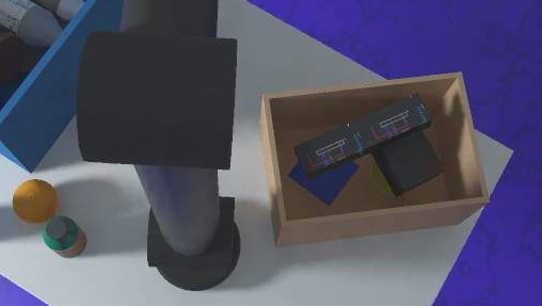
Query: the bottle at (64, 237) further than 3 m from cam
Result: No
Query: The box at (408, 163) — depth in metres?
Result: 1.23 m
Query: From where this photo was taken, how far away is the spot at pixel (31, 96) in metres?
Result: 1.15 m
Query: what's the real distance the box at (408, 163) to the spot at pixel (93, 26)
Answer in metres.
Result: 0.52 m
Query: What's the length of the vector from the bottle at (64, 237) to the spot at pixel (31, 96) in metres?
Result: 0.21 m
Query: Do you think the spot at pixel (469, 158) or the spot at pixel (208, 76) is closer to the camera?
Result: The spot at pixel (208, 76)
Query: How far back from the lens is the spot at pixel (93, 26) in metres?
Result: 1.21 m
Query: What is the depth value of the spot at pixel (352, 163) in metres?
Result: 1.34 m
